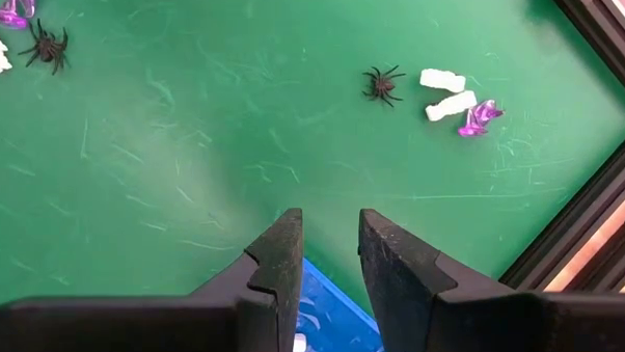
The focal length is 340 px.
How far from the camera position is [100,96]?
227 millimetres

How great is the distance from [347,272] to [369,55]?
165 millimetres

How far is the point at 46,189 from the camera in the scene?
228 millimetres

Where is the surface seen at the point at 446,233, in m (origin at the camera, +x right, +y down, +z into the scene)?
(0.107, 0.046, 0.272)

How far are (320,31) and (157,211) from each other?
17.4cm

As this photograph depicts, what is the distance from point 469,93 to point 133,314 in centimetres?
26.8

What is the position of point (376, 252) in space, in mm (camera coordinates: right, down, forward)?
(16, 20, 88)

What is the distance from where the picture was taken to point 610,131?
28.2 centimetres

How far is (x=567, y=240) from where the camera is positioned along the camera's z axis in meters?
0.272

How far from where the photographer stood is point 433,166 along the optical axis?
26.5 centimetres

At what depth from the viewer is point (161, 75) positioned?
23.1 centimetres

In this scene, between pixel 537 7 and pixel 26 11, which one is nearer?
pixel 26 11

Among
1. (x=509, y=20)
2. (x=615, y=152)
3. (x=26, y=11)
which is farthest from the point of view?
(x=615, y=152)

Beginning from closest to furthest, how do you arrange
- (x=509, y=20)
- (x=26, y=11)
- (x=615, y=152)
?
(x=26, y=11) < (x=509, y=20) < (x=615, y=152)

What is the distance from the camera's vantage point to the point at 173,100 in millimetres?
234

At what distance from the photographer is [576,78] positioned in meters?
0.273

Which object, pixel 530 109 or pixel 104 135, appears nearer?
pixel 104 135

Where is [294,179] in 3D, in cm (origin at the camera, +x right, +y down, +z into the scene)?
(-1.3, 0.2, 25.1)

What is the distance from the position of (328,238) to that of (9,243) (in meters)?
0.223

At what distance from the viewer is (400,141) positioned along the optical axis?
0.259 meters

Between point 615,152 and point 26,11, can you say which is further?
point 615,152

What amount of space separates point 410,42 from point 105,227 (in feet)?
0.852

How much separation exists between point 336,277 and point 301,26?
0.189 metres
